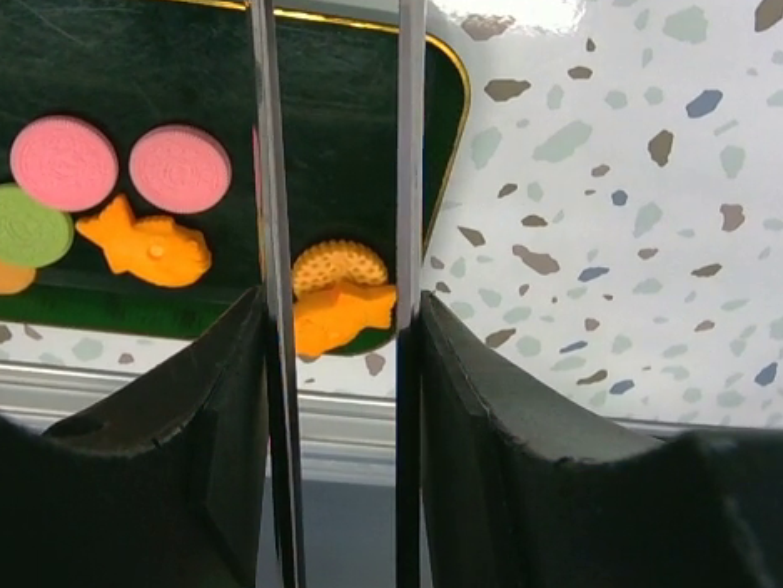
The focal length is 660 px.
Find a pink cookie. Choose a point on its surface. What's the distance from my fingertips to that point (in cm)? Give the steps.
Where the fingertips would meet: at (342, 305), depth: about 14.9 cm
Pink cookie: at (62, 161), depth: about 28.4 cm
Ahead = object depth - fingertip depth = 28.4 - 14.9 = 13.5 cm
Right of the fingertips: about -12.3 cm
Down from the fingertips: about -4.6 cm
Total distance = sqrt(ahead^2 + right^2 + down^2) = sqrt(13.5^2 + (-12.3)^2 + (-4.6)^2) = 18.8 cm
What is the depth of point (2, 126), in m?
0.287
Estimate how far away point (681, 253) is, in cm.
34.2
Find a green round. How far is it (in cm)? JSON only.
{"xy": [25, 233], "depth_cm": 30.6}
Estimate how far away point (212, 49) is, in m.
0.268
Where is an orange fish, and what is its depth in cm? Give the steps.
Location: (162, 253)
Edge pixels: (85, 217), (202, 274)
Size in pixels = sqrt((202 - 85)^2 + (274 - 217)^2) = 130 px
Actual size: about 6.1 cm
Depth = focal length * actual size / size in pixels = 660 * 6.1 / 130 = 31.0 cm
